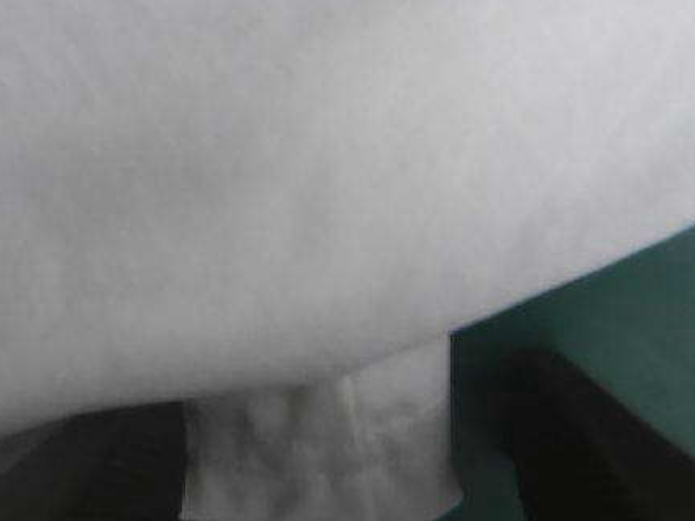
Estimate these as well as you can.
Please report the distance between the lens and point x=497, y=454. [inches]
4.9 in from the camera.
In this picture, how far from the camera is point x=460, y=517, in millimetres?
I'd say 128 mm.
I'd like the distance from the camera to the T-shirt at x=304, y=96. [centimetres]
It's 10.0 cm away.
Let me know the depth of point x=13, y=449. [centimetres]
Roughly 11.5 cm from the viewpoint.
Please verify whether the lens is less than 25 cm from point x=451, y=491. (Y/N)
Y
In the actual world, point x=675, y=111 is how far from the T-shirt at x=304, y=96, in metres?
I'd say 0.047 m.
